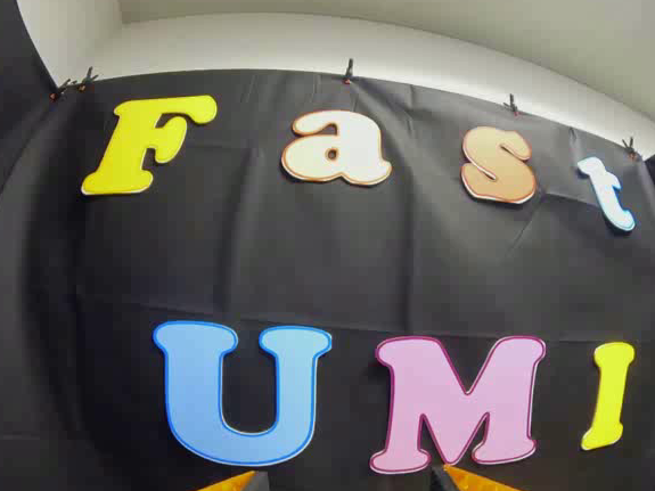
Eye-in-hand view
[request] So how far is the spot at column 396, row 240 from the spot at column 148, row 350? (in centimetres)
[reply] They're about 54.1 centimetres apart.
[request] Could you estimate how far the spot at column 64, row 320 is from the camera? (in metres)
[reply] The spot at column 64, row 320 sits about 0.619 metres away.
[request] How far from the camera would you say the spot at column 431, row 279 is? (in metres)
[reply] Roughly 0.673 metres from the viewpoint.
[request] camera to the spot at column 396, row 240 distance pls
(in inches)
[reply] Approximately 27.4 inches.
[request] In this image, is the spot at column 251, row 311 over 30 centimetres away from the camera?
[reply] Yep.
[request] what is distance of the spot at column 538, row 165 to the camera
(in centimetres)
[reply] It's roughly 78.8 centimetres from the lens.
